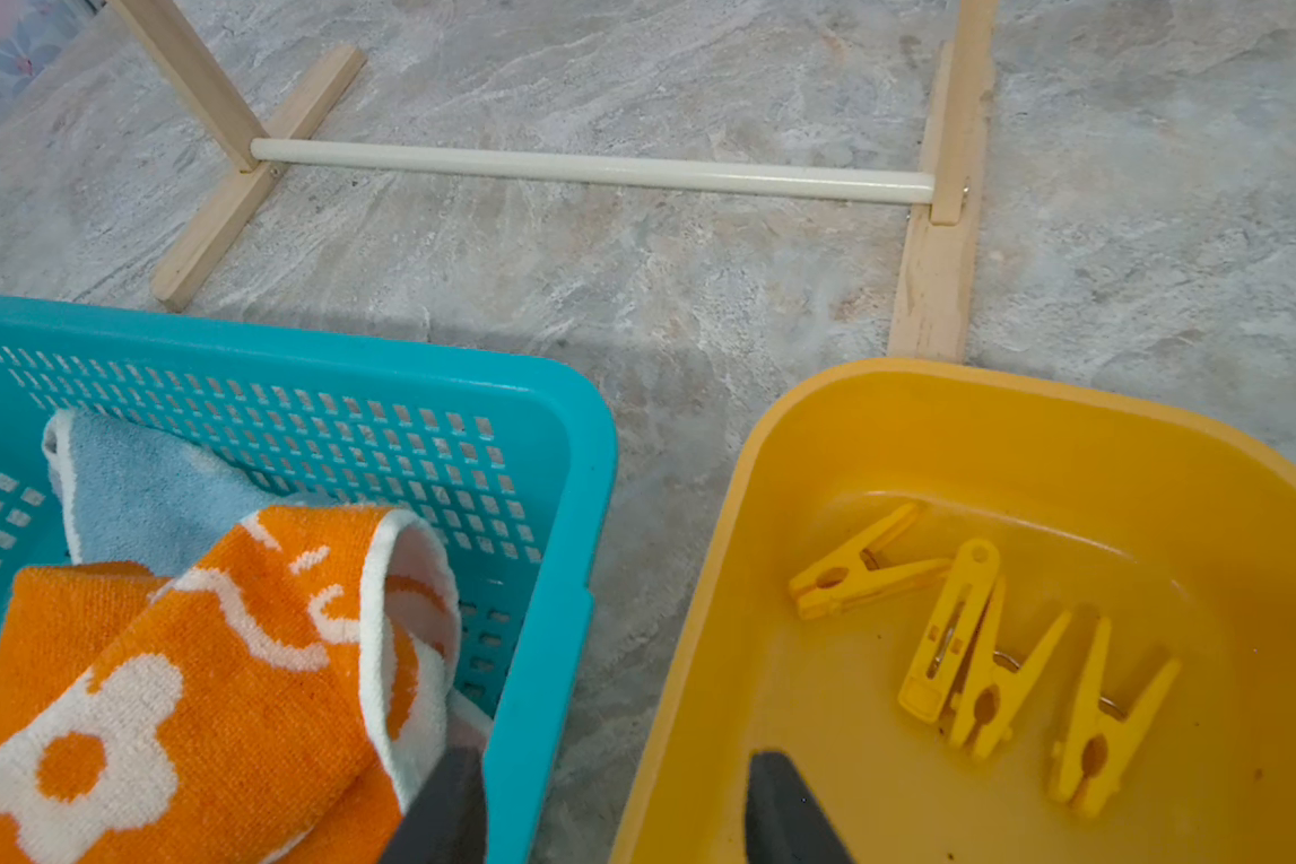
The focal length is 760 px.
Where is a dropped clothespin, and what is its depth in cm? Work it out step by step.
Pixel: (971, 593)
Edges: (920, 719), (992, 545)
Size in pixels = √((992 − 920)² + (719 − 545)²) = 188 px
True size ≈ 5.8 cm
Depth = focal length × true size ÷ size in pixels = 760 × 5.8 ÷ 188 = 23.4 cm
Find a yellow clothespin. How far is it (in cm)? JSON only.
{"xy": [1092, 758], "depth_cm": 23.1}
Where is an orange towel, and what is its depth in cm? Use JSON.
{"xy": [210, 725], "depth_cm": 21.1}
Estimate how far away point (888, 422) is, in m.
0.271
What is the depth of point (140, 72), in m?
0.644
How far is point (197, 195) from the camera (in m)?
0.525
